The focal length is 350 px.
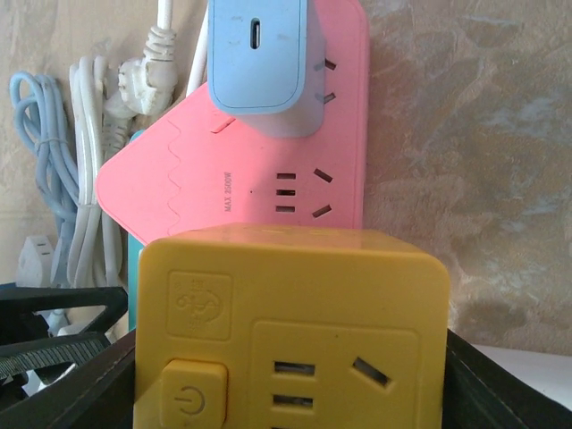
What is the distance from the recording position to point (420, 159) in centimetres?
14.3

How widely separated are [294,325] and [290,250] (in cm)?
1.4

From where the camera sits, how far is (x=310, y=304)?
0.07 meters

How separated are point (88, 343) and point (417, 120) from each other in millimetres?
185

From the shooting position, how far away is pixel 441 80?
0.14 meters

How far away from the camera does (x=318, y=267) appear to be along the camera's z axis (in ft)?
0.22

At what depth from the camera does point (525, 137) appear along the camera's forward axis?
122 mm

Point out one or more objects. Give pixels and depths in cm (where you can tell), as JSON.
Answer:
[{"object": "pink power strip", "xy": [268, 179], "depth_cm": 13.6}, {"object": "yellow cube adapter", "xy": [286, 313], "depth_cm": 6.6}, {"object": "bundled white cables", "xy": [89, 133]}, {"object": "blue charger", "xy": [259, 63], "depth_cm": 9.3}]

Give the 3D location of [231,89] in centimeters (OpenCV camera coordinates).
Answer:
(-1.5, -3.4, 9.6)

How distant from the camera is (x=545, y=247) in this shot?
120 millimetres

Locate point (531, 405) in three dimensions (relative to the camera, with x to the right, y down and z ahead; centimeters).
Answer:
(3.7, 2.9, 5.2)

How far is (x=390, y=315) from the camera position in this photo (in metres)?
0.07

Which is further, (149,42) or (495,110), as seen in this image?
(149,42)

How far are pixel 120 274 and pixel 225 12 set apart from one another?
217mm

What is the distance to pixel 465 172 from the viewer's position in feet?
0.44

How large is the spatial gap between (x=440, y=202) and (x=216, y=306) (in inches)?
4.16

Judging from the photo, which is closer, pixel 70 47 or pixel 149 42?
pixel 149 42

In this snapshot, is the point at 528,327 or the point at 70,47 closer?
the point at 528,327
